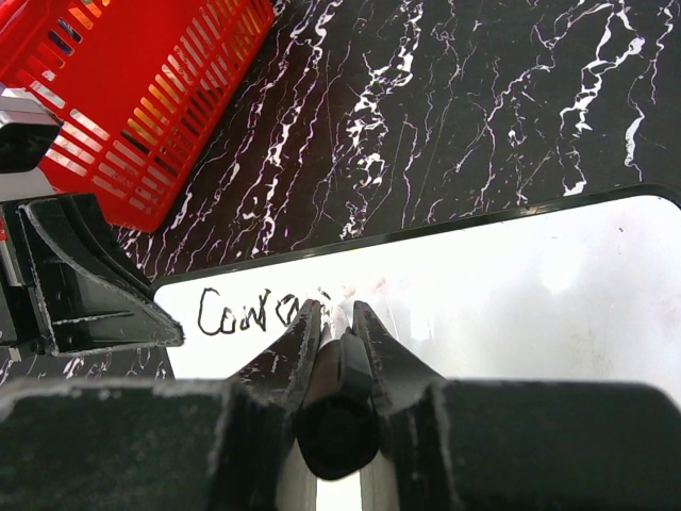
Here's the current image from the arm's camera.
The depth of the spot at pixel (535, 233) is 7 inches.
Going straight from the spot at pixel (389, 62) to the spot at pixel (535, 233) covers 15 inches.
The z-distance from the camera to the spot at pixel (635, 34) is 15 inches.
